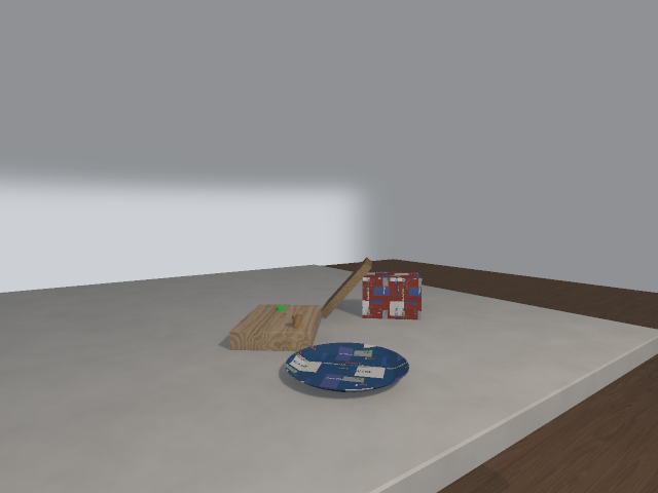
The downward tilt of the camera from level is 5 deg.
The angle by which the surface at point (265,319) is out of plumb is 90 deg.
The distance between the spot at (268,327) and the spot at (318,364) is 4.3 inches.
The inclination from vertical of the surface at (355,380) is 90 deg.
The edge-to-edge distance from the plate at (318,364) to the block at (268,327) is 0.5 inches.
